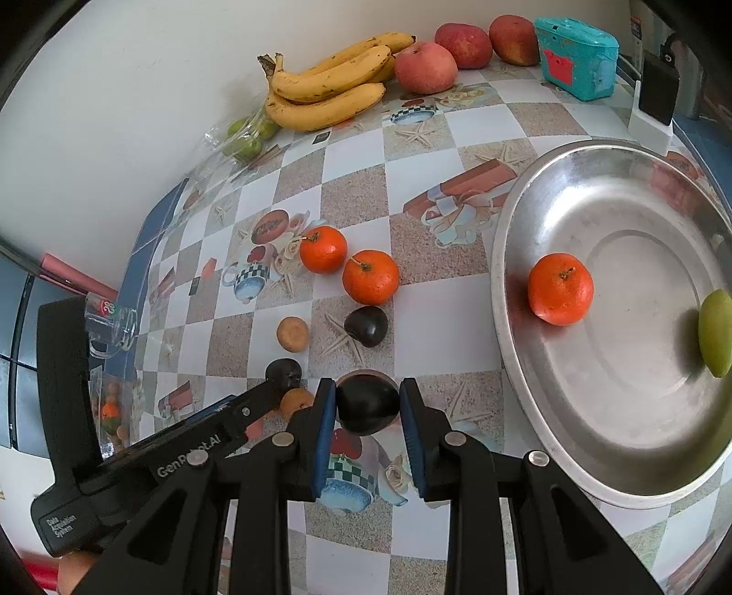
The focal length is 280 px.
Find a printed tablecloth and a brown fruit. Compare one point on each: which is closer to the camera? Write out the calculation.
Printed tablecloth: at (438, 321), depth ~ 17.1 cm
Brown fruit: at (293, 333), depth ~ 19.2 cm
Comparison: 17.1 < 19.2
Answer: printed tablecloth
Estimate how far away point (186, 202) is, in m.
0.43
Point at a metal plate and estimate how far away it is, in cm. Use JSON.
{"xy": [512, 238], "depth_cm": 13.6}
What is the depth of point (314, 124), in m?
0.29
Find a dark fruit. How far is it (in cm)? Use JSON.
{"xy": [366, 409], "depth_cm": 10.8}
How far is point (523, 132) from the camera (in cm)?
17.8
